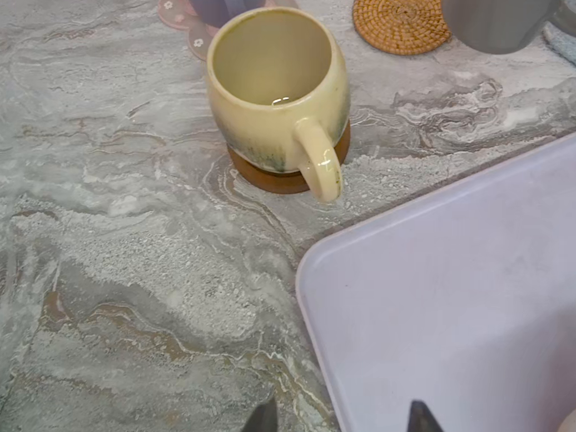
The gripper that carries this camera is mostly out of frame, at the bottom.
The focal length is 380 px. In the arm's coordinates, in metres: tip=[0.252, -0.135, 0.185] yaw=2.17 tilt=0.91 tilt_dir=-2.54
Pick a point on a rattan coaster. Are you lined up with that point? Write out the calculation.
Rattan coaster: pixel (401, 12)
Spot straight below the gripper: (342, 403)
Gap right in the picture: about 0.062 m
Gap up in the picture: about 0.339 m
Picture right, in the arm's axes = (cos(yaw), sin(yaw)) = (cos(2.17), sin(2.17)) = (-0.564, 0.826)
Picture up, in the arm's axes = (-sin(yaw), cos(yaw)) = (-0.826, -0.564)
Move = gap right * picture right + gap up * picture up = 0.062 * (-0.564, 0.826) + 0.339 * (-0.826, -0.564) = (-0.315, -0.140) m
Target = tip + move = (0.252, -0.135) + (-0.315, -0.140) = (-0.063, -0.275) m
Length of the move = sqrt((-0.315)^2 + (-0.140)^2) = 0.345 m
Lined up (within 0.02 m)? 0.345 >= 0.02, so no
